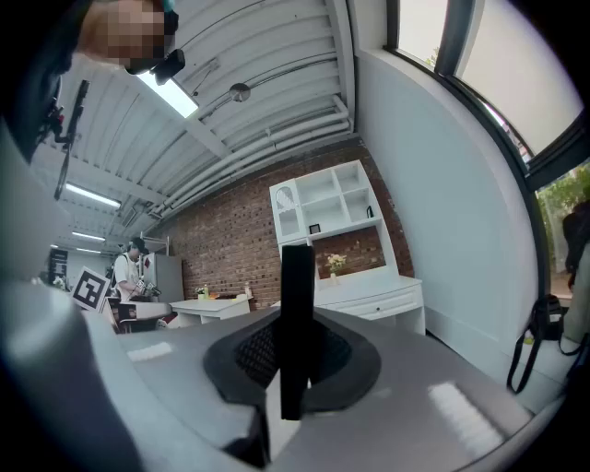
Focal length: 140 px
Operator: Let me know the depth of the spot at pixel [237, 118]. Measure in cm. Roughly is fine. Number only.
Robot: 142
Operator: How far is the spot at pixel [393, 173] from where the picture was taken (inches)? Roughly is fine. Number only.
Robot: 47
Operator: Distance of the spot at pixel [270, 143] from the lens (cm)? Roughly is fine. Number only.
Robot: 162
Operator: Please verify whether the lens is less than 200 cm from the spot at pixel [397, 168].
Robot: Yes
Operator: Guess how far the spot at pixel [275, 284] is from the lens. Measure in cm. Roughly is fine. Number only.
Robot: 158
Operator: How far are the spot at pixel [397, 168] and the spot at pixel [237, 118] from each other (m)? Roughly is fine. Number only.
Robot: 1.99
